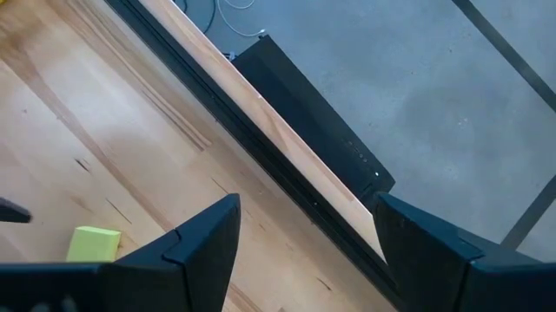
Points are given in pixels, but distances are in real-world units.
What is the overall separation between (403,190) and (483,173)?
412 mm

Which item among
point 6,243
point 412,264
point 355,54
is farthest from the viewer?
point 355,54

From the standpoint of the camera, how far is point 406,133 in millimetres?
1260

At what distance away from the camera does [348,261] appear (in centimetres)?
25.7

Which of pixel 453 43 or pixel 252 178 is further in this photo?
pixel 453 43

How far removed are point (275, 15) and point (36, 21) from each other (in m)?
1.137

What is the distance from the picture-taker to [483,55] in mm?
1376

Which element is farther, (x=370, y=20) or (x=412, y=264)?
(x=370, y=20)

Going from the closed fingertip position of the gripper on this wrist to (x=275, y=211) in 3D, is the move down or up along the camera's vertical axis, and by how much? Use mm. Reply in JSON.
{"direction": "down", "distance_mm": 30}

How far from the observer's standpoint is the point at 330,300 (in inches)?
9.86

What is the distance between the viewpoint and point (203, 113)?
0.254 m

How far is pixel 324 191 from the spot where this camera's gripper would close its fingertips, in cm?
13.8

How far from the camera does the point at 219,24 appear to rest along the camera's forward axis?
1196mm

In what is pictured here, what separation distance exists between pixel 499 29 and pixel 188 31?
1.730 metres

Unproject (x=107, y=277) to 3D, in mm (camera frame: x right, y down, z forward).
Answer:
(-24, 16, 37)

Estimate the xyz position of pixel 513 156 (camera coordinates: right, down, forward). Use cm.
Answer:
(109.1, 0.0, 132.7)

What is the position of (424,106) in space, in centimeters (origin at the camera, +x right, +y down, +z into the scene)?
(64.5, -23.1, 129.2)

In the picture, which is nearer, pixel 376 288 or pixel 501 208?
pixel 376 288

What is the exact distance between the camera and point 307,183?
24.4 centimetres

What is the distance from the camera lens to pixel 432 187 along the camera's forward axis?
4.078 ft

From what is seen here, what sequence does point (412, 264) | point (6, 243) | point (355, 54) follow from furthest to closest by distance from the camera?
point (355, 54), point (6, 243), point (412, 264)

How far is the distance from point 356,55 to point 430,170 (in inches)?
24.17

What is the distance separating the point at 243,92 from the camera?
9.78 inches

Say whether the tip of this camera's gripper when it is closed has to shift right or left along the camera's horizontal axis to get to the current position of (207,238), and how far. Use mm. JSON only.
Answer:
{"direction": "left", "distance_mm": 30}

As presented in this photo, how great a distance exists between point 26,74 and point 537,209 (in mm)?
1798

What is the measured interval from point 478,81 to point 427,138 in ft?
1.336

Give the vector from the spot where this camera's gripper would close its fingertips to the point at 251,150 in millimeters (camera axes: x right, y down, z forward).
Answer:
(-39, -24, 139)
